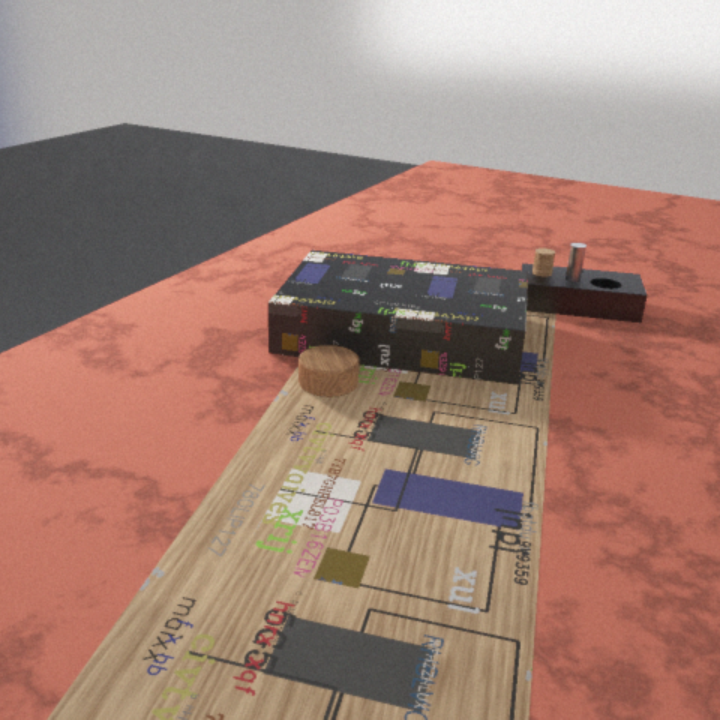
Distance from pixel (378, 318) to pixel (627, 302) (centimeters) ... 28
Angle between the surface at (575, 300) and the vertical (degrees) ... 0
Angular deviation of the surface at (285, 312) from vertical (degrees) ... 1
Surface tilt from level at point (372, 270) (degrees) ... 0
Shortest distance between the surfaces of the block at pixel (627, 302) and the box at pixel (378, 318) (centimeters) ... 2
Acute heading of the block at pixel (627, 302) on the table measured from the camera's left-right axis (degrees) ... 11
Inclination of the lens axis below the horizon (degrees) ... 26
